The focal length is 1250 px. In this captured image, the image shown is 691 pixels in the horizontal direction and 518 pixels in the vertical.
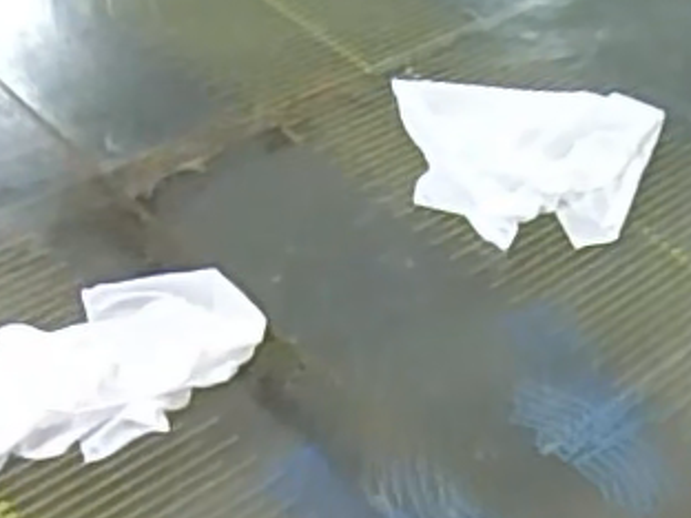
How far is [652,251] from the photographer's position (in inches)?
36.59

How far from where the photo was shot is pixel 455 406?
800 mm

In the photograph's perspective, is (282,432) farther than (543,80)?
No

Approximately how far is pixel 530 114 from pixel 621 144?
0.08 metres

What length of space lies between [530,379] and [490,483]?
0.300 ft

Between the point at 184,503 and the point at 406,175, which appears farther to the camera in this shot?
the point at 406,175

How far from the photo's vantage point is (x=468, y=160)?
97.9cm

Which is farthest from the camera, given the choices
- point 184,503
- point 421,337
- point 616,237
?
point 616,237

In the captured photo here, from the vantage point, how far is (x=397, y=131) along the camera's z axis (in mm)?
1020

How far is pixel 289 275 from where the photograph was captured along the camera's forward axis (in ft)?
2.91

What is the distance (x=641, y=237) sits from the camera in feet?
3.08

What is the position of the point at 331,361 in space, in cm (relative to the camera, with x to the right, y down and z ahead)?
(-0.9, 6.8, 82.6)

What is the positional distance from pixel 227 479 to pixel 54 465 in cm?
10.1

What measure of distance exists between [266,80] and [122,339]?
349 millimetres

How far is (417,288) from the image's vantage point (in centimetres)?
88.2

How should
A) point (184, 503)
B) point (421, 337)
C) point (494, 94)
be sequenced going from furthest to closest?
point (494, 94) > point (421, 337) > point (184, 503)

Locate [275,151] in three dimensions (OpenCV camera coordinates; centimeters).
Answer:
(-5.5, -8.5, 100.4)

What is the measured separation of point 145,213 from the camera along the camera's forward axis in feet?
3.09

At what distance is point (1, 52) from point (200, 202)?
10.73 inches

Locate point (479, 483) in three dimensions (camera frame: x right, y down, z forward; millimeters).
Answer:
(82, 137, 762)

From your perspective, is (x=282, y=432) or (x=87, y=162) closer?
(x=282, y=432)

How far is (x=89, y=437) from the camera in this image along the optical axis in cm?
77.1

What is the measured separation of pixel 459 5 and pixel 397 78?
0.16 m
